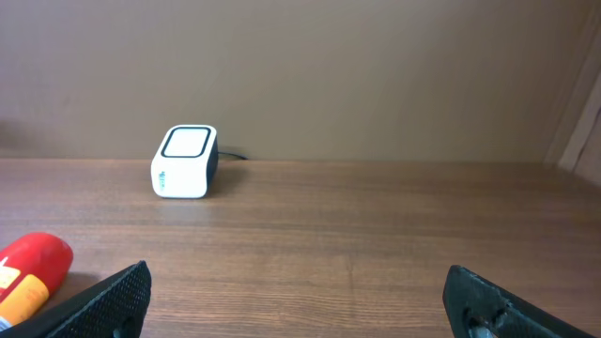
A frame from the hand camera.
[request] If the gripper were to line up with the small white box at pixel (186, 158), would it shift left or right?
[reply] left
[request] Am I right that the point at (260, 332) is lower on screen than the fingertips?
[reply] yes
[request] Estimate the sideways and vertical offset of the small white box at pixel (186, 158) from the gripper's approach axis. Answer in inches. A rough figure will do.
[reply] 7 inches left, then 5 inches down
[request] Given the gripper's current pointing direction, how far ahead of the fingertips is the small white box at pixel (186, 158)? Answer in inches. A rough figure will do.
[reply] 15 inches
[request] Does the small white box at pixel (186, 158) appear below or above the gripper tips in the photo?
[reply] above
